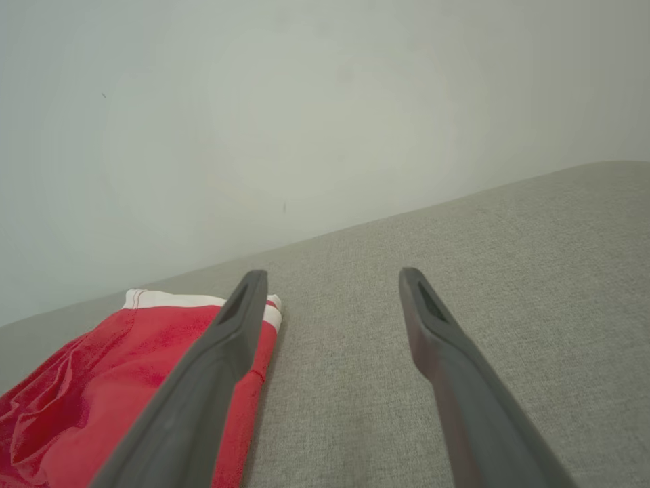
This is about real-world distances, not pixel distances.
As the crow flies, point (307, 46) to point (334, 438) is 48 cm.
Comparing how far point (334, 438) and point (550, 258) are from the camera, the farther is point (550, 258).
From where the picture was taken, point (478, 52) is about 45 cm away.
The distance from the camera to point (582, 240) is 25 cm.
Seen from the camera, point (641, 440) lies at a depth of 13 cm.
